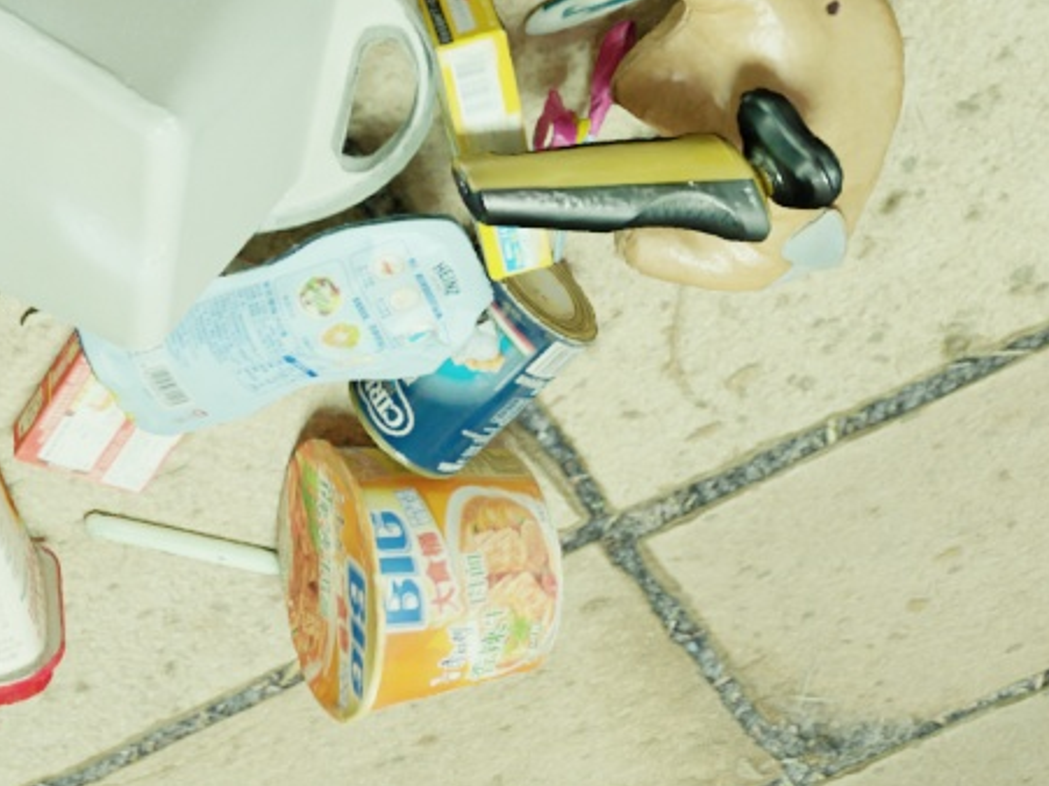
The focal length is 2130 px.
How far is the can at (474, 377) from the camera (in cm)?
107.0
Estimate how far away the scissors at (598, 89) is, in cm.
100.6
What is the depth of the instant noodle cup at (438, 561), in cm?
113.4
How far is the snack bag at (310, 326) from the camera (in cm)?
100.6
